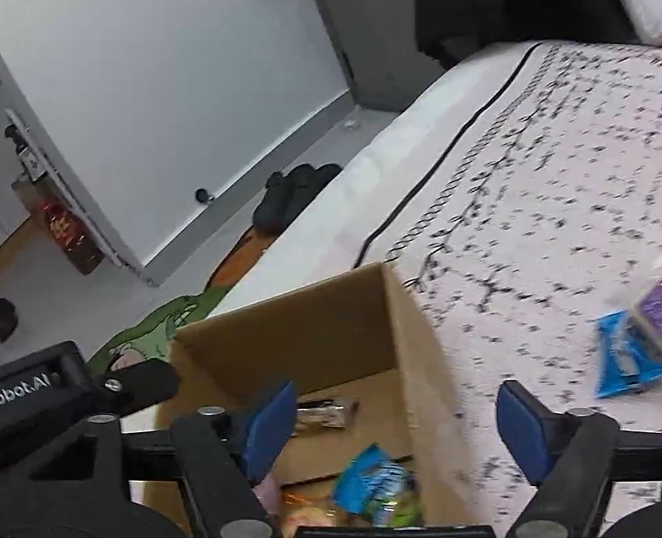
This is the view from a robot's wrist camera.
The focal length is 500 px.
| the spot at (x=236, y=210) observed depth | 1.44m |
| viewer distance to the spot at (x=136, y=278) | 1.42m |
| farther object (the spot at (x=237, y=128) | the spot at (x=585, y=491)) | The spot at (x=237, y=128) |
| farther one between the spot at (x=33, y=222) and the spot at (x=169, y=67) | The spot at (x=33, y=222) |
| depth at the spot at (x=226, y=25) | 1.27m |
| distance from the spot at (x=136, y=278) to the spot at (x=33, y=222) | 1.04m |
